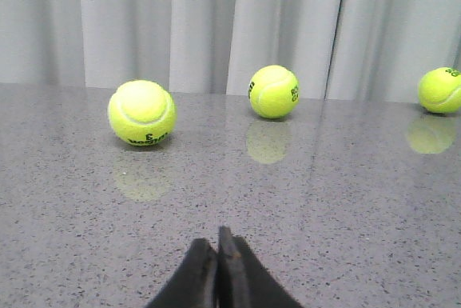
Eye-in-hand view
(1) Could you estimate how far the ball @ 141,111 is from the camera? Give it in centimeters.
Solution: 37.4
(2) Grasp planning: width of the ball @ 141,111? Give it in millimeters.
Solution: 67
